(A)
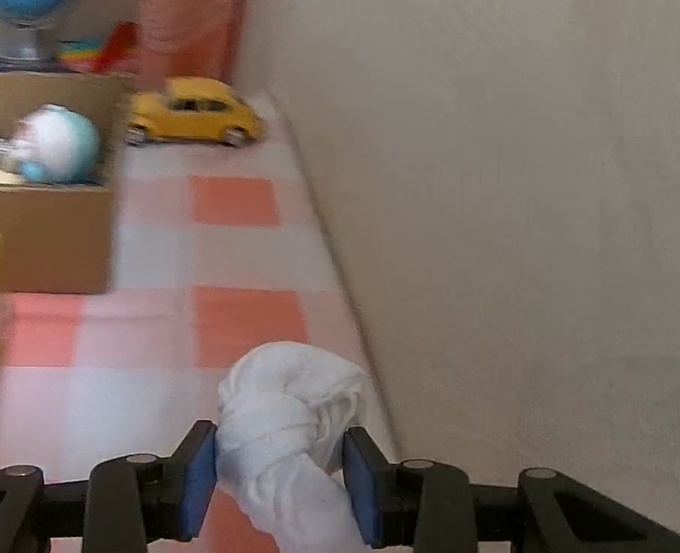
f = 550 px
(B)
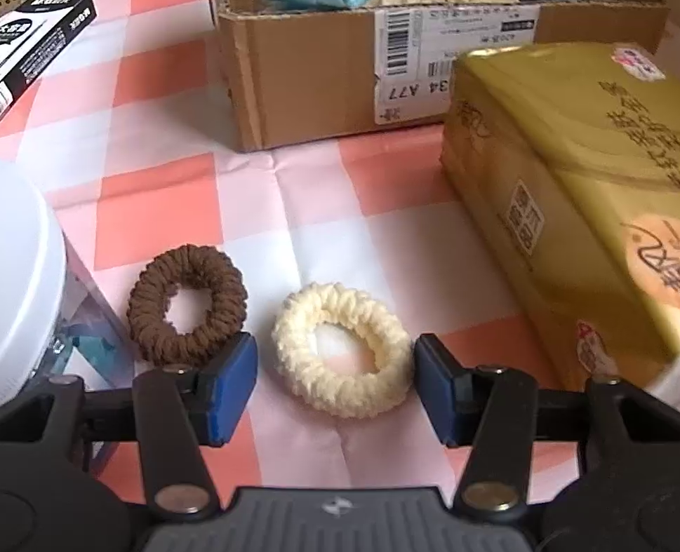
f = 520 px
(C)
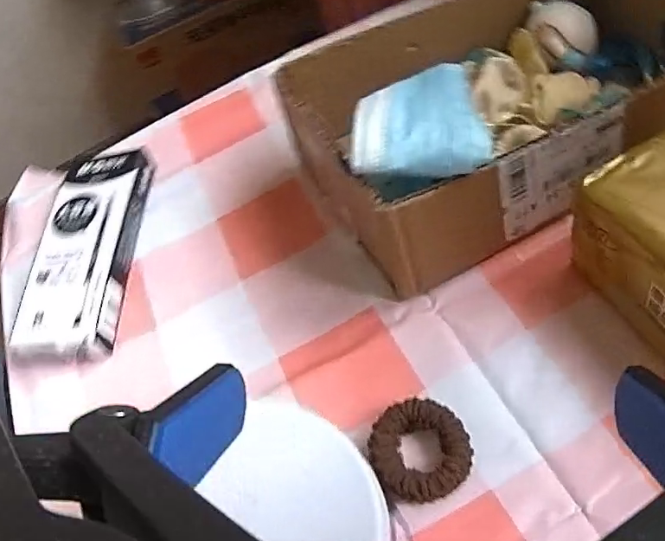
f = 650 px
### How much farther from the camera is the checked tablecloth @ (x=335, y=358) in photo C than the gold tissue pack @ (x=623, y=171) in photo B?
7.0 inches.

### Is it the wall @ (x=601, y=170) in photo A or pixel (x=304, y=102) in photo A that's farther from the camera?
Pixel (x=304, y=102) in photo A.

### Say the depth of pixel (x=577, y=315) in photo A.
5.8 inches.

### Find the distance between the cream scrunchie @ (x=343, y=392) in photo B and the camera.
6.0 inches.

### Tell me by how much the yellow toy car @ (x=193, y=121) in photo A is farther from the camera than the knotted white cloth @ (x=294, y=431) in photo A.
10.4 inches.

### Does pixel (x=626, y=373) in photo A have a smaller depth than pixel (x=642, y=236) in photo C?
Yes.

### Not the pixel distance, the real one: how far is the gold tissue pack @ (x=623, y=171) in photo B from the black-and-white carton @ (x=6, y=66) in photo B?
13.0 inches.

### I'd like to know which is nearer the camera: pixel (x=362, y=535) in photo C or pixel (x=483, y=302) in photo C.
Pixel (x=362, y=535) in photo C.

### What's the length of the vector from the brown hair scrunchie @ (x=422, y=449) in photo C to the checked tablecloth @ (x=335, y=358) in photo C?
2.6 inches.

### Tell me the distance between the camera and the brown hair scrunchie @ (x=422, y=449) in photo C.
10.6 inches.

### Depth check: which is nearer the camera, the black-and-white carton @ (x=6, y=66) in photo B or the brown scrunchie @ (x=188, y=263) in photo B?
The brown scrunchie.

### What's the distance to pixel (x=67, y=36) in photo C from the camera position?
44.3 inches.

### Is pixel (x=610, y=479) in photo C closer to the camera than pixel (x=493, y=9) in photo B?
No.

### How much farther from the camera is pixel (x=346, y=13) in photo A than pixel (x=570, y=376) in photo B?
7.4 inches.

